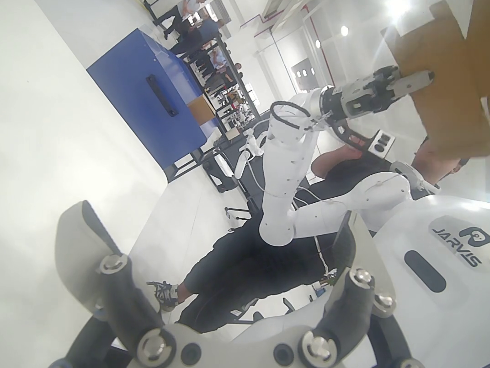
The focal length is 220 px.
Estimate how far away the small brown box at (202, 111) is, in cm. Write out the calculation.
Actual size ≈ 8.9 cm
Opposite edges: (195, 99), (208, 120)
Apparent size = √((208 − 195)² + (120 − 99)²) = 25 px
Distance from the camera = focal length × actual size ÷ apparent size = 220 × 8.9 ÷ 25 = 78.3 cm
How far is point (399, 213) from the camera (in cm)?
39.4
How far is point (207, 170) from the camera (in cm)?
359.9
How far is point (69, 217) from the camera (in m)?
0.08
